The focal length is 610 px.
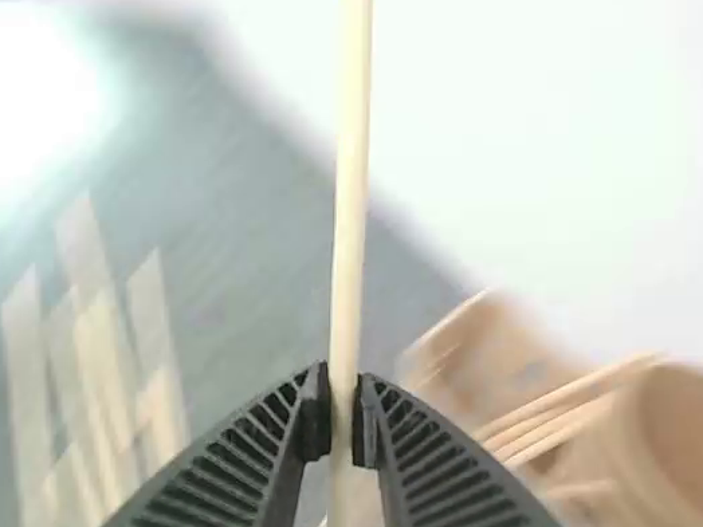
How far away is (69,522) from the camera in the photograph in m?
0.301

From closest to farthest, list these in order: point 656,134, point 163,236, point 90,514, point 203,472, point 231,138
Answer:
point 203,472 → point 90,514 → point 656,134 → point 163,236 → point 231,138

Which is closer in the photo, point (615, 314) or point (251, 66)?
point (615, 314)

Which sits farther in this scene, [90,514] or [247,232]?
[247,232]

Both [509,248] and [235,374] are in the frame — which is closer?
[235,374]

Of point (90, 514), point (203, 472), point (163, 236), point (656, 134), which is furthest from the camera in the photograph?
point (163, 236)

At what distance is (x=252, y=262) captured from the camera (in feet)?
1.514

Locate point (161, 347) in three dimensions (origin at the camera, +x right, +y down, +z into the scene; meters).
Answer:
(-0.119, 0.053, 0.388)

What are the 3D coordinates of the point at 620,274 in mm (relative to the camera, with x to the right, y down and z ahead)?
(195, 8, 438)

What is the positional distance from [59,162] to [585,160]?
1.289ft

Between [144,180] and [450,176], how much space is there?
0.245 metres

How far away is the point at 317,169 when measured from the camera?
557 millimetres

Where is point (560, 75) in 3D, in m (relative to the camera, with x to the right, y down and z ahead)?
(0.140, -0.126, 0.406)

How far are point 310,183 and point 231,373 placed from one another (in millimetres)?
213

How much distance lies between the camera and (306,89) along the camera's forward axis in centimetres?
55.8

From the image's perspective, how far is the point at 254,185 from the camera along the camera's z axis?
52.0cm

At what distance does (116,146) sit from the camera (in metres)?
0.507

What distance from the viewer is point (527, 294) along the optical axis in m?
0.492

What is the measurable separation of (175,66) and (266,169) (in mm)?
166

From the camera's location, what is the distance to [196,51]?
0.638 m

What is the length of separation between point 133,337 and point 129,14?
421mm

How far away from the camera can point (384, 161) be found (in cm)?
53.0

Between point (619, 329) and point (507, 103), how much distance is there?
18.8cm
